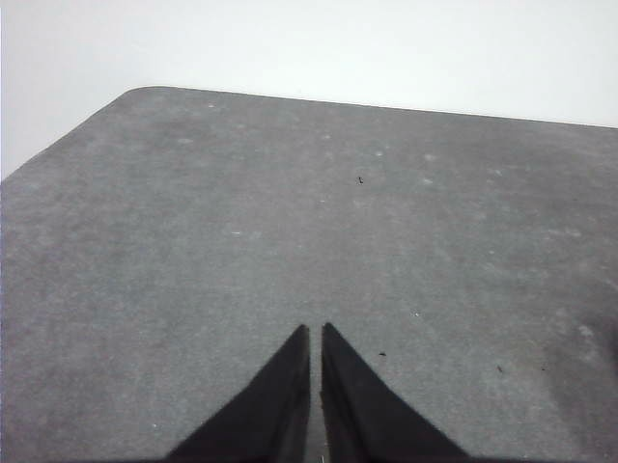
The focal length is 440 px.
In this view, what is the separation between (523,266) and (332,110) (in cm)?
41.3

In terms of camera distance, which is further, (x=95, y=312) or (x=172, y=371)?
(x=95, y=312)

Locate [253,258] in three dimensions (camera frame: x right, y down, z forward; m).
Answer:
(-0.050, 0.021, 0.345)

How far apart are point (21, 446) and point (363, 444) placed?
211mm

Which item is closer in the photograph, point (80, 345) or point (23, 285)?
point (80, 345)

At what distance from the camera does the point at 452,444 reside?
6.9 cm

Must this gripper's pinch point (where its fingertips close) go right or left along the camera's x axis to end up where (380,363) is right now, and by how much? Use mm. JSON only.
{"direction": "right", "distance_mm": 38}

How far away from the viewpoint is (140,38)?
66.8 cm

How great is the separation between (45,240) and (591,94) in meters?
0.784

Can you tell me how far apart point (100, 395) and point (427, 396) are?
17.8 cm

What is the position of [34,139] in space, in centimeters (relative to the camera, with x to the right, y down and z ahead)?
(-48.1, -15.8, 75.2)

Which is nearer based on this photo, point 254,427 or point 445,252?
point 254,427

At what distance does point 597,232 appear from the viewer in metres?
0.428

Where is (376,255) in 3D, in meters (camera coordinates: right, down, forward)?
(0.050, 0.019, 0.365)

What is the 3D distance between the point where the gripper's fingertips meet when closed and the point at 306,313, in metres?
0.177

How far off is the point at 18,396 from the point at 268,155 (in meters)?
0.353

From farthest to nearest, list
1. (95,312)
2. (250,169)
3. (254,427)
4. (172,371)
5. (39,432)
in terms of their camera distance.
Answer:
(250,169), (95,312), (172,371), (39,432), (254,427)

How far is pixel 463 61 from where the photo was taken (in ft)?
2.239

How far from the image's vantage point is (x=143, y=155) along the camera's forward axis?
0.490 meters

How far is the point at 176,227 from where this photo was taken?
0.375m

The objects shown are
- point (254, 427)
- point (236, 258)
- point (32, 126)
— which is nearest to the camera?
point (254, 427)

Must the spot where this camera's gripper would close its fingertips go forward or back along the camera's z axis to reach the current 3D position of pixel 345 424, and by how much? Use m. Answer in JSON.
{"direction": "back", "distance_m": 0.040}

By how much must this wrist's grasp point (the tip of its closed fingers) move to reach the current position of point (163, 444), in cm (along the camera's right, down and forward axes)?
(-7.5, 7.3, 9.0)

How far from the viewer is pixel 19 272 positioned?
0.310 meters

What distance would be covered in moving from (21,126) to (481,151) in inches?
28.93

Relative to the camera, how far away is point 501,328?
0.303 metres

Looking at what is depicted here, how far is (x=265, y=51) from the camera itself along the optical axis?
0.678 metres
